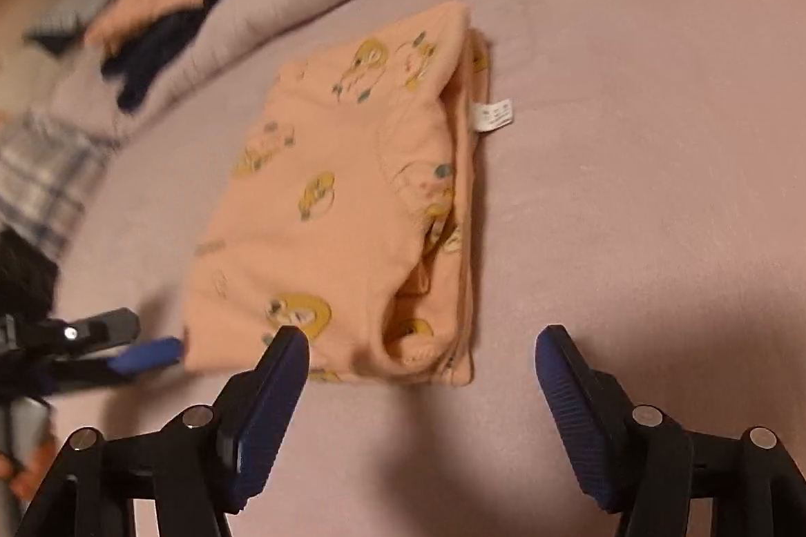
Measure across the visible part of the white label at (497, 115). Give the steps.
Real span ~ 1.7 cm
Endpoints: (471, 119), (513, 114)
Span in pixels = sqrt((513 - 471)**2 + (119 - 114)**2) = 42 px
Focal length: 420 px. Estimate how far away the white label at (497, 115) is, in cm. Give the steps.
Depth = focal length * real span / span in pixels = 420 * 1.7 / 42 = 17.0 cm
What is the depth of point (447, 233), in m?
0.14
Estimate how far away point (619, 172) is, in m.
0.12
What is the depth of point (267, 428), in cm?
7.4
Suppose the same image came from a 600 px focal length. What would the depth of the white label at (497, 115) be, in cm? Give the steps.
Depth = focal length * real span / span in pixels = 600 * 1.7 / 42 = 24.3 cm
